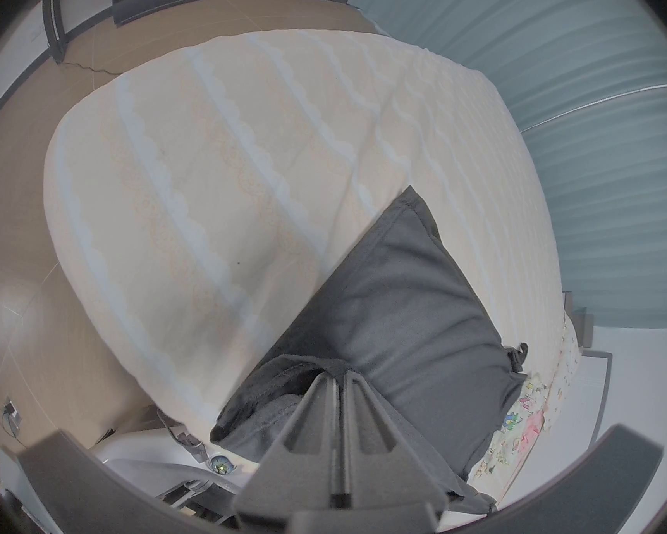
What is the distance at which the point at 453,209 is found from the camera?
258mm

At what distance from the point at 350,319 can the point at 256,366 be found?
0.08 meters

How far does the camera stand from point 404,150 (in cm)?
22.3

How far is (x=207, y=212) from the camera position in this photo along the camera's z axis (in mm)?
132

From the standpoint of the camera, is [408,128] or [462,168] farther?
[462,168]

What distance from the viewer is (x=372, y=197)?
0.636 feet

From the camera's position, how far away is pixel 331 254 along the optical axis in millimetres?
168

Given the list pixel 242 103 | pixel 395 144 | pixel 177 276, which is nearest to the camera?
pixel 177 276

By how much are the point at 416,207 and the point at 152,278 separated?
245 millimetres

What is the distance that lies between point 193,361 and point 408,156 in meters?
0.30

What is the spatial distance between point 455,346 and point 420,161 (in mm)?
251

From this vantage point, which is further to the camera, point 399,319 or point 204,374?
point 399,319

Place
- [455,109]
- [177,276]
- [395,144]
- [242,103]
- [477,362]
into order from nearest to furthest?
[177,276], [242,103], [395,144], [477,362], [455,109]

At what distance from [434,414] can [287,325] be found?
0.792 feet

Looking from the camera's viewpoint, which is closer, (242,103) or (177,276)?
(177,276)

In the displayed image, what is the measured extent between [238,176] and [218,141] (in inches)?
1.46

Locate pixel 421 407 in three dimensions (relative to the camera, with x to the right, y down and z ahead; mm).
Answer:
(107, 173, 203)

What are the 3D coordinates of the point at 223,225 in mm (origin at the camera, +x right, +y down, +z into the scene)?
(-81, -31, 137)

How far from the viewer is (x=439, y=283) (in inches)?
8.54

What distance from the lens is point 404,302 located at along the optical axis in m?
0.19

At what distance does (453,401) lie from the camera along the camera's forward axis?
234mm

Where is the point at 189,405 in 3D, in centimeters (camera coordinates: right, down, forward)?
(-11.3, 10.7, 11.7)

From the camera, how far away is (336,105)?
18.6 cm
